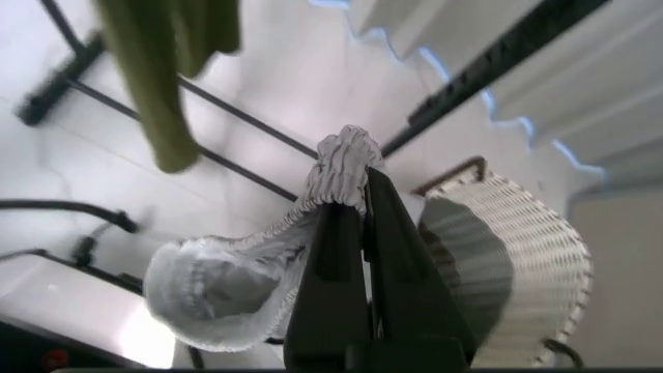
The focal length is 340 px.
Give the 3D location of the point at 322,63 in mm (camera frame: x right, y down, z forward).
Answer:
(-19, -388, 1055)

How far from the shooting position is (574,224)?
1.209m

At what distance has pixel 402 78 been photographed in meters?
1.135

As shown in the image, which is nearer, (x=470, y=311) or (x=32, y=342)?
(x=32, y=342)

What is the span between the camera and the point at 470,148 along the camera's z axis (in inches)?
45.65

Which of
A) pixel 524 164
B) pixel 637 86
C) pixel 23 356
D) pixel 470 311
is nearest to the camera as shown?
pixel 23 356

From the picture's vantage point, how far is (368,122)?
1053 millimetres

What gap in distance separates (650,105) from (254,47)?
3.915ft

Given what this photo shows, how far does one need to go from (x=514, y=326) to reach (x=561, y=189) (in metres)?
0.882

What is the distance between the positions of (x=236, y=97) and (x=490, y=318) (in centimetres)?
83.4

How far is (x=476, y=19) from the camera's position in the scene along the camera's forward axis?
0.976 meters

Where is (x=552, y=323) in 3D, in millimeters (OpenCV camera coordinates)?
(377, 231, 554)

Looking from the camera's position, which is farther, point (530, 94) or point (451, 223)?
point (530, 94)

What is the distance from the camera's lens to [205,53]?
50.3 centimetres

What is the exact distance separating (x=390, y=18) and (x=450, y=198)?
674mm

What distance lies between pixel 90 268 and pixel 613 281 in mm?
1371

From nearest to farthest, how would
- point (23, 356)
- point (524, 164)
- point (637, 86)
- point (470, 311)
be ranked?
point (23, 356) < point (470, 311) < point (637, 86) < point (524, 164)

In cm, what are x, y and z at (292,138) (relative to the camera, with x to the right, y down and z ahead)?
(-10.3, -13.9, 96.3)

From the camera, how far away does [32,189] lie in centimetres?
74.8

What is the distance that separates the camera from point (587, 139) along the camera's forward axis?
120.2 cm

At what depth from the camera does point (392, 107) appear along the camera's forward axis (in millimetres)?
1093

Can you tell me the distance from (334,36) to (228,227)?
2.288 ft
